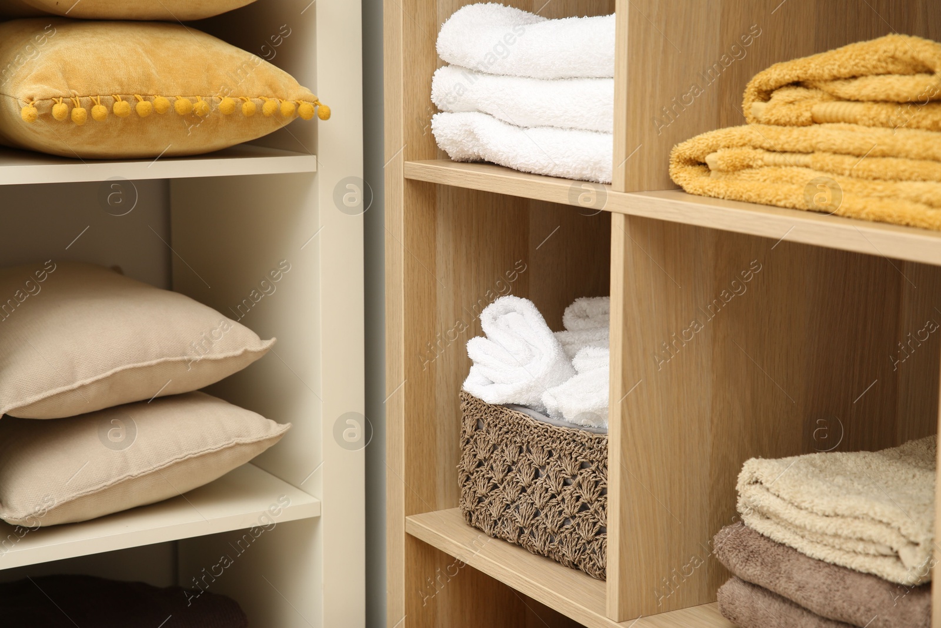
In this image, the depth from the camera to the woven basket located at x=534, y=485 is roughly 1.760 m.
